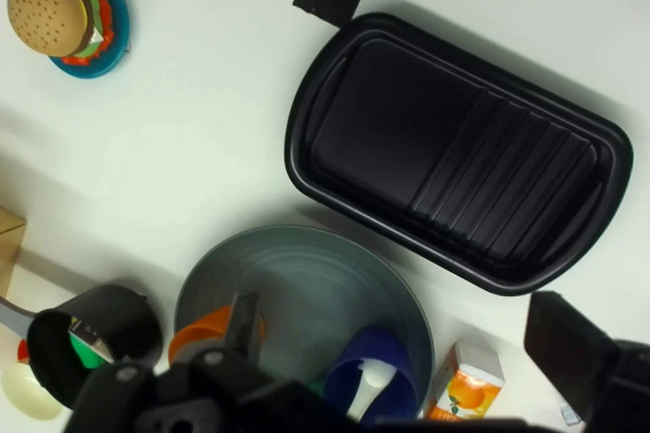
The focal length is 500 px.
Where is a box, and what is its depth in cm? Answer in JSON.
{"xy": [469, 381], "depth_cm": 42.6}
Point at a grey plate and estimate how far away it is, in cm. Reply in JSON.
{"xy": [330, 289], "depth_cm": 47.6}
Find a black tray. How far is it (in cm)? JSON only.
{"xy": [459, 160], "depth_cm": 41.3}
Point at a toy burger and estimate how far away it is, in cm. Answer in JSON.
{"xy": [74, 31], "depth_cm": 42.2}
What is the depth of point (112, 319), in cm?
47.9
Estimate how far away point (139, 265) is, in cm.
52.8
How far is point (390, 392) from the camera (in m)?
0.430
